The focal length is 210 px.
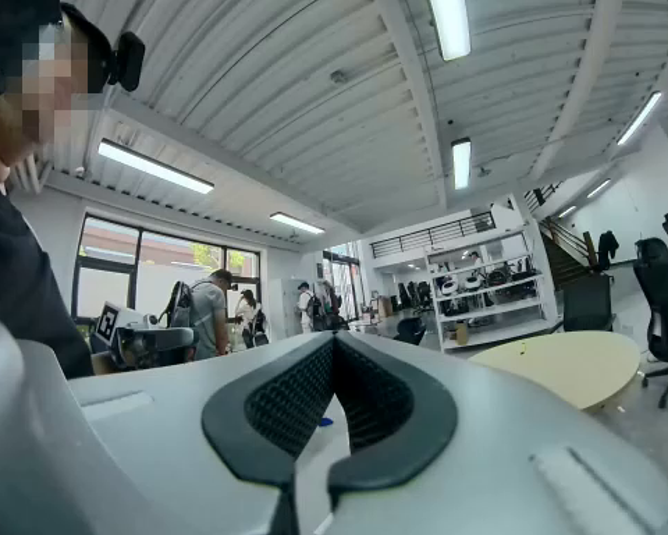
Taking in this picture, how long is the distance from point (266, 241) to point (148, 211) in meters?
2.540

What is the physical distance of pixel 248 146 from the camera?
1.857m

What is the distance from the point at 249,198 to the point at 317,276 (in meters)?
3.336

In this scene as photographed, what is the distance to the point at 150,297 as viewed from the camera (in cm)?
287.5

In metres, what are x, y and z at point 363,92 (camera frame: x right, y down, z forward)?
(0.254, -1.442, 1.362)

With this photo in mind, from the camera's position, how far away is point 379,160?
7.890ft

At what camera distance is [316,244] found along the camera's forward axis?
5.253 meters

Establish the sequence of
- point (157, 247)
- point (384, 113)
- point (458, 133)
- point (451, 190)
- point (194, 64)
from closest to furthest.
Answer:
point (194, 64)
point (384, 113)
point (458, 133)
point (157, 247)
point (451, 190)

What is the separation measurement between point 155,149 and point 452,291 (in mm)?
4660

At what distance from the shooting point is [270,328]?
4.493m

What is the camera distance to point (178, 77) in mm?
928

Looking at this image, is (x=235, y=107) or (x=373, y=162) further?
(x=373, y=162)

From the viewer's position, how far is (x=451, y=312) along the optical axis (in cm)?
355.1

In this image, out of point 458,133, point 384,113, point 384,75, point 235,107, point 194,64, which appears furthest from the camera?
point 458,133

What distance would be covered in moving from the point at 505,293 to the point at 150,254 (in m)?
8.663

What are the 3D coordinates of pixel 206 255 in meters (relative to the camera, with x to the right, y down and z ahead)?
(-2.487, -0.163, 3.750)

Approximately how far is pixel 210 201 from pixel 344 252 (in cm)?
414.2

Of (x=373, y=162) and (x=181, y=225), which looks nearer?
(x=373, y=162)

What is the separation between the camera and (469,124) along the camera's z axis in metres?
1.767

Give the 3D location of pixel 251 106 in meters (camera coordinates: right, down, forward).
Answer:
(-0.716, -1.327, 1.372)

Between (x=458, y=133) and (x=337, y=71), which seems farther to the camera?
(x=458, y=133)

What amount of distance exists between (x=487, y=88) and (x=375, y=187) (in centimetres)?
204.5

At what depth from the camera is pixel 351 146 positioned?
6.833 feet
